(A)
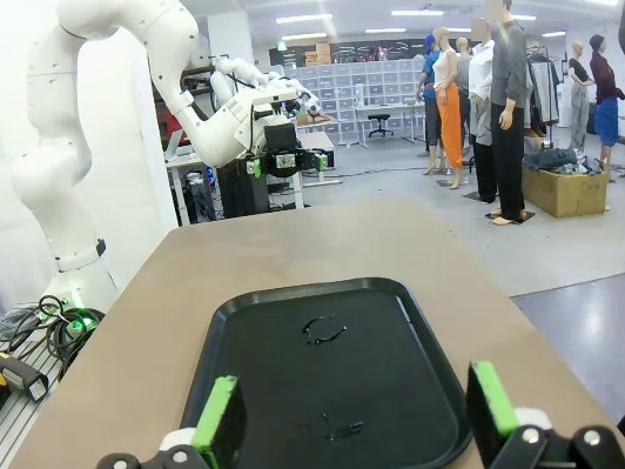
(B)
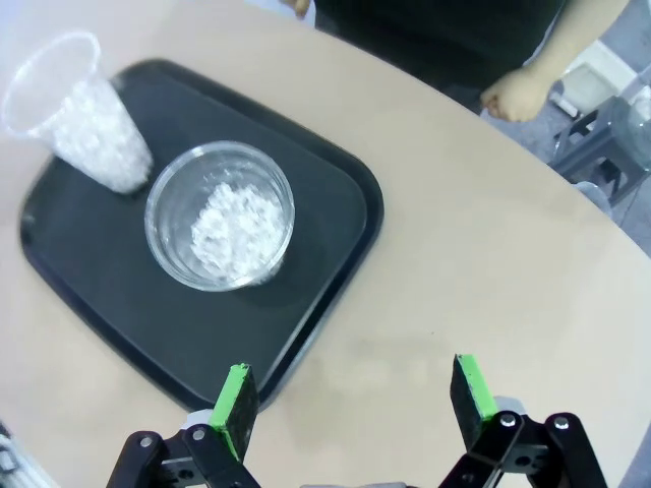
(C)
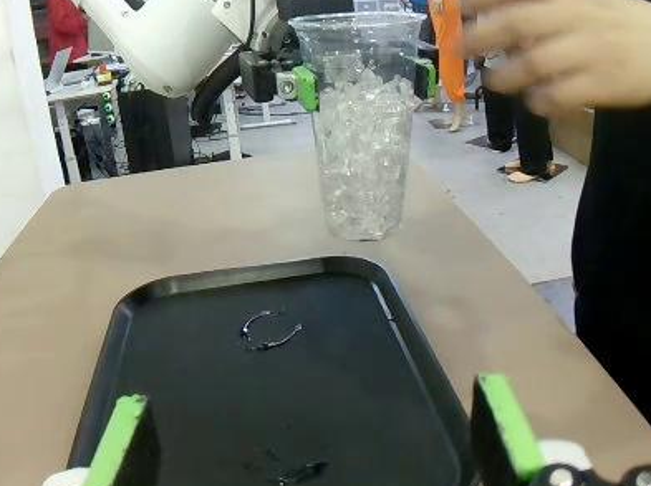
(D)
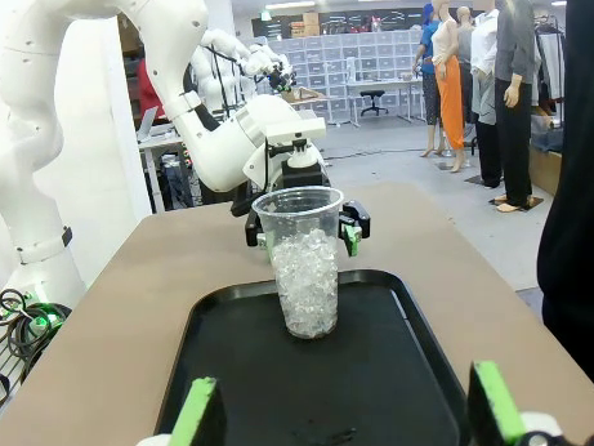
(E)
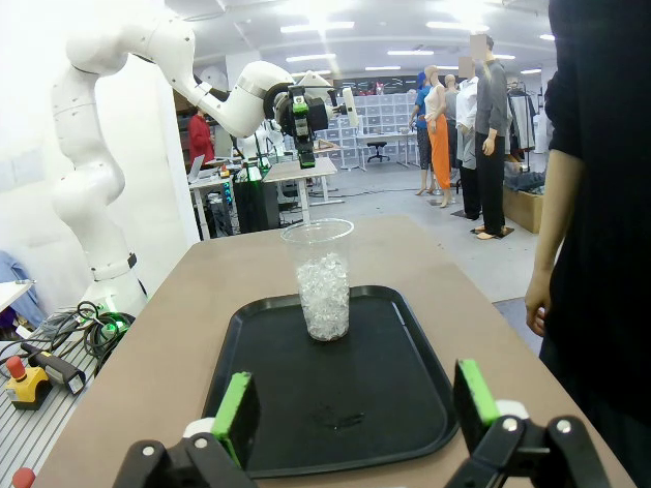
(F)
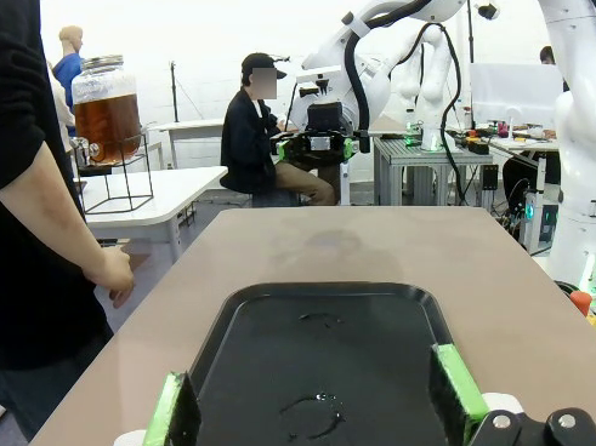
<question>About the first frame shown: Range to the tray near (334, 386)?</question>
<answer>about 1.3 ft</answer>
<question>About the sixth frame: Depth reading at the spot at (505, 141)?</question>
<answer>about 7.9 ft</answer>
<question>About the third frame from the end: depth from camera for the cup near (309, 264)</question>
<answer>about 1.5 ft</answer>
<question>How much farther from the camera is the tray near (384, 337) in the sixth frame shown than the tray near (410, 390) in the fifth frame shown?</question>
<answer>0.4 ft</answer>
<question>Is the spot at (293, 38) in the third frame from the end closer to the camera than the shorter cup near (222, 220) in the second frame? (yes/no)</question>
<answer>no</answer>
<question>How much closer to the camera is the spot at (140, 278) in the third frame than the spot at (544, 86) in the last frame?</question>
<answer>4.9 ft</answer>
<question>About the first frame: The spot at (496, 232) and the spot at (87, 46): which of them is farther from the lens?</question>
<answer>the spot at (496, 232)</answer>
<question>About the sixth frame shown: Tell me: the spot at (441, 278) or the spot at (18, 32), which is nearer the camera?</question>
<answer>the spot at (18, 32)</answer>
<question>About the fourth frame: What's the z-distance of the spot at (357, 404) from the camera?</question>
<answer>about 1.2 ft</answer>
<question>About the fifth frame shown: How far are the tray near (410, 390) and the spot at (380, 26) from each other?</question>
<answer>about 18.0 ft</answer>
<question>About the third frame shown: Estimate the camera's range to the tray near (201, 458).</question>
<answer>about 1.2 ft</answer>
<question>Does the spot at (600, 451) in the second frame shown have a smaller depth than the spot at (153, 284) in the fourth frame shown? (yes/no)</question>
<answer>yes</answer>
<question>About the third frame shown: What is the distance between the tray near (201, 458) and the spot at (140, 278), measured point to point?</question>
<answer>about 1.0 ft</answer>
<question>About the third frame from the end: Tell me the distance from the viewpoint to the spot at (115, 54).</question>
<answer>about 5.9 ft</answer>
